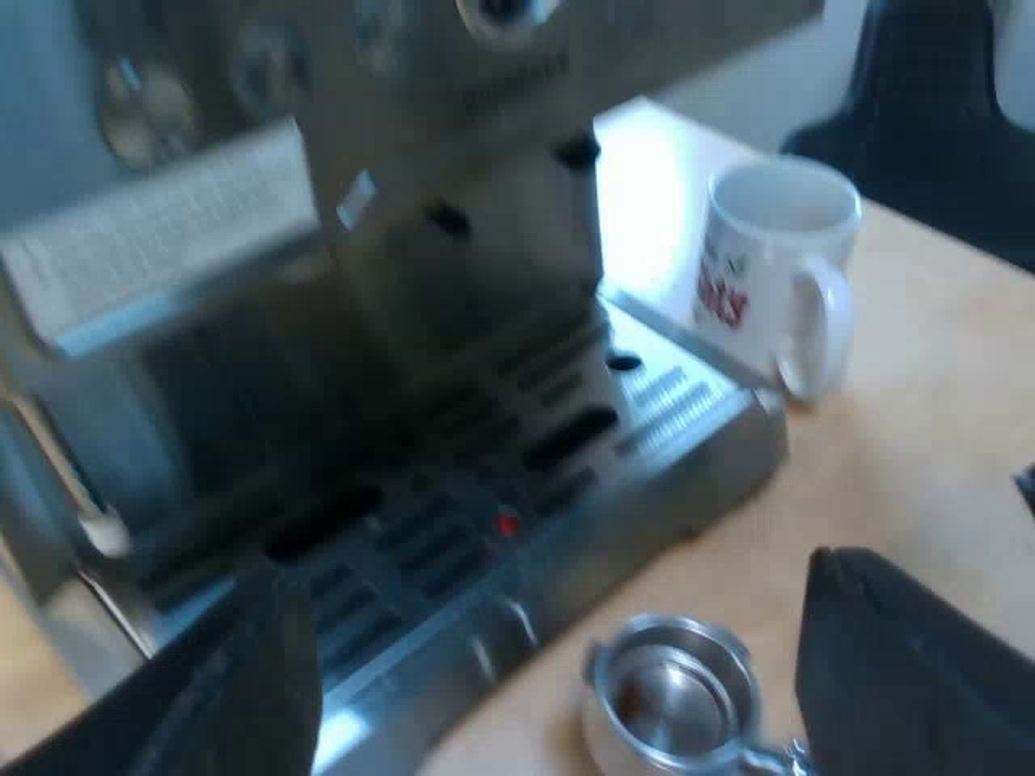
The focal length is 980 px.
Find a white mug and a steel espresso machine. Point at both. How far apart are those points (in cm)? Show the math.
White mug: at (773, 307), depth: about 52.6 cm
Steel espresso machine: at (317, 340), depth: about 41.7 cm
Offset across the image: about 22.2 cm
Depth offset = 52.6 - 41.7 = 10.9 cm
Distance = sqrt(offset across the image^2 + depth offset^2) = sqrt(22.2^2 + 10.9^2) = 24.7 cm
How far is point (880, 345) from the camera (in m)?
0.589
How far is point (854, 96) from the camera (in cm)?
120.8
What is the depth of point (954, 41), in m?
1.170
